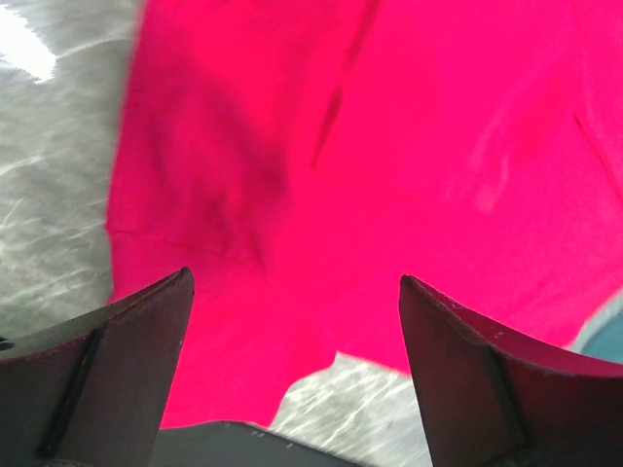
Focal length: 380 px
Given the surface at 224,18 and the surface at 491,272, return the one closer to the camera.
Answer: The surface at 224,18 is closer.
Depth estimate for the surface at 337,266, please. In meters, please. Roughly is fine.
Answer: Approximately 0.28 m.
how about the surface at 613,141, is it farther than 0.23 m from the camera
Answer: Yep
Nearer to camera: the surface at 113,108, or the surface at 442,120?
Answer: Closer: the surface at 113,108
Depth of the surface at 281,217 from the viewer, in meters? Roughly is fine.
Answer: It's roughly 0.24 m from the lens.
